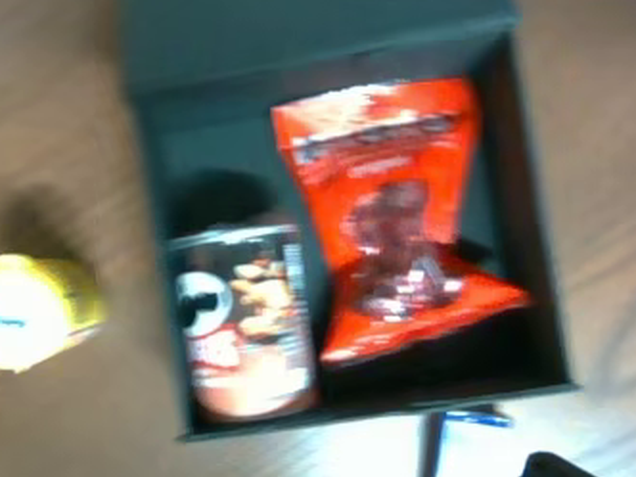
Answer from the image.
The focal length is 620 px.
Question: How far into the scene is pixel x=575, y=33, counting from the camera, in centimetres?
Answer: 40.3

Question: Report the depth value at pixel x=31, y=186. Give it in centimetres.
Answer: 38.7

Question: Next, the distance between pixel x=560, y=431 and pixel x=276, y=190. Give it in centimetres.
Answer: 22.5

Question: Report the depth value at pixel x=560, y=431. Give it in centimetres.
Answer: 39.5

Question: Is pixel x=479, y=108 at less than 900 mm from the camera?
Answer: Yes

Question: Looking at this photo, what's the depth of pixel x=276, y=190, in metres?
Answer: 0.389

